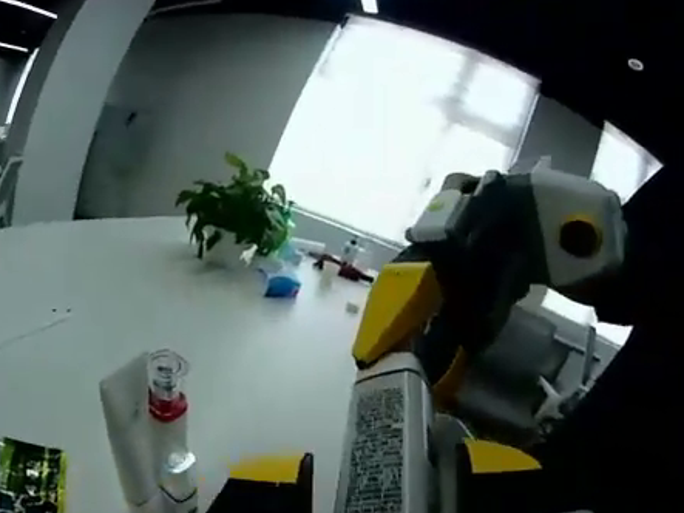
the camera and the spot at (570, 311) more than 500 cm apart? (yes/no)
no
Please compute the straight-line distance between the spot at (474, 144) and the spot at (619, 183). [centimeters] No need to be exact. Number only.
139
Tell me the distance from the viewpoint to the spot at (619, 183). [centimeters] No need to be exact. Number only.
202
